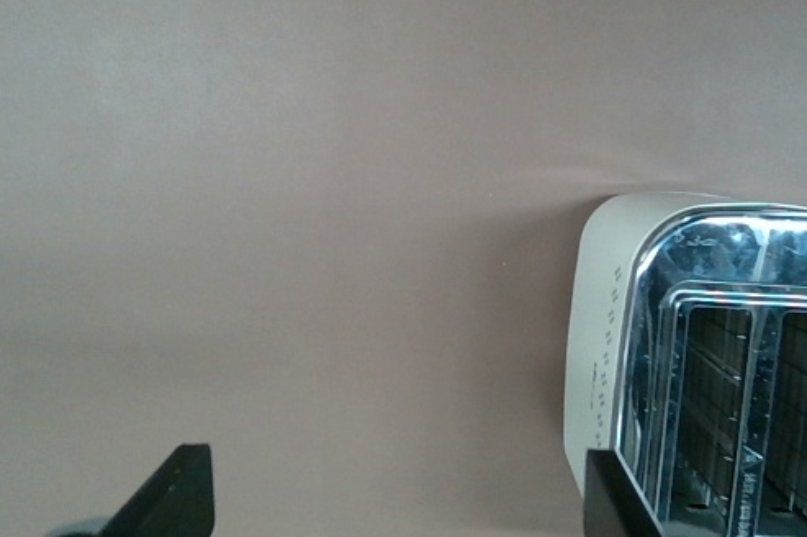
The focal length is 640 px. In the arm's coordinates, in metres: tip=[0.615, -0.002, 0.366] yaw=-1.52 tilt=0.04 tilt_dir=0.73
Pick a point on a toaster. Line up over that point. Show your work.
Toaster: pixel (734, 323)
Going straight down, the gripper lands at: (441, 266)
Error right in the picture ≈ 0.175 m
Error up in the picture ≈ -0.013 m
Picture right, in the arm's axes = (cos(yaw), sin(yaw)) = (cos(-1.52), sin(-1.52)) = (0.051, -0.999)
Picture up, in the arm's axes = (-sin(yaw), cos(yaw)) = (0.999, 0.051)
Move = error right · picture right + error up · picture up = 0.175 · (0.051, -0.999) + (-0.013) · (0.999, 0.051) = (-0.004, -0.175) m
Target = tip + move = (0.615, -0.002) + (-0.004, -0.175) = (0.611, -0.177) m
Distance to move = √((-0.004)² + (-0.175)²) = 0.175 m
Lined up already (within 0.02 m)? 0.175 ≥ 0.02, so no
